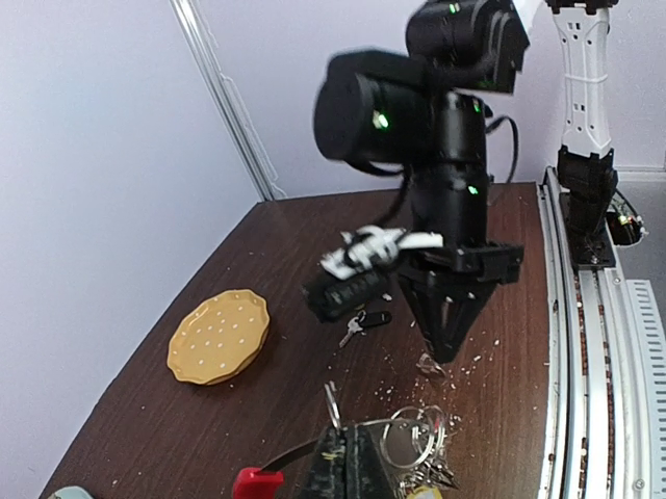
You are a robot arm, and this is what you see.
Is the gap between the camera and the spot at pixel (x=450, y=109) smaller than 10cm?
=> no
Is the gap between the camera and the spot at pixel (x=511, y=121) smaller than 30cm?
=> no
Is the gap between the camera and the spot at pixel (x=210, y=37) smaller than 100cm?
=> yes
